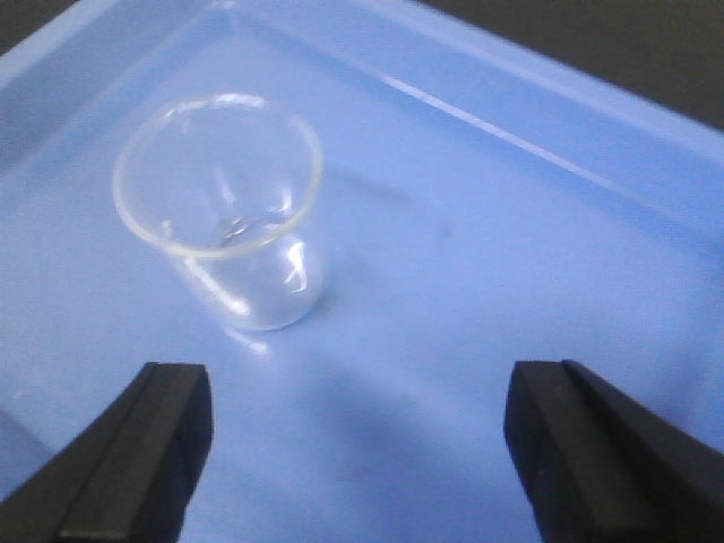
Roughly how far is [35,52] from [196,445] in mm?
216

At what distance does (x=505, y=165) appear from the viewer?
0.252m

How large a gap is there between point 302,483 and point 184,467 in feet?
0.349

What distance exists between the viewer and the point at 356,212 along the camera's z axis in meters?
0.242

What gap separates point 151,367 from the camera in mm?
104

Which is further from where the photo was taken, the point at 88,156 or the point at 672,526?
the point at 88,156

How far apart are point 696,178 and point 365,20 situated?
159mm

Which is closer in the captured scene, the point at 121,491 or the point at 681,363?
the point at 121,491

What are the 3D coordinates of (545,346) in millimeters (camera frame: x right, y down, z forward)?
(69, 35, 213)

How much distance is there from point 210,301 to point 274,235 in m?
0.062

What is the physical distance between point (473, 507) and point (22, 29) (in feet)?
1.055

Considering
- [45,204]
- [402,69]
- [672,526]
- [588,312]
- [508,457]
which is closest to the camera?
[672,526]

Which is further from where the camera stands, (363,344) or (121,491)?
(363,344)

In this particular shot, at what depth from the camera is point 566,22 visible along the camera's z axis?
0.303m

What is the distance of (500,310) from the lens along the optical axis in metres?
0.220

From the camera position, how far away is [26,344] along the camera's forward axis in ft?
0.690

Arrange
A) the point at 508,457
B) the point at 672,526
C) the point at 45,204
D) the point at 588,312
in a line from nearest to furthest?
the point at 672,526 → the point at 508,457 → the point at 588,312 → the point at 45,204

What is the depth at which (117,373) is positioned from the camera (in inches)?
8.09

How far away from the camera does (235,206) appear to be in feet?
0.765

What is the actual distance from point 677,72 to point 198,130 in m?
0.240

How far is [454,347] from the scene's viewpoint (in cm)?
21.3

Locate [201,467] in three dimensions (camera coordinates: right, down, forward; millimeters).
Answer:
(-30, 40, 105)

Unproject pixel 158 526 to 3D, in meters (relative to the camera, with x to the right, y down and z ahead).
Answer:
(-0.029, 0.038, 0.079)
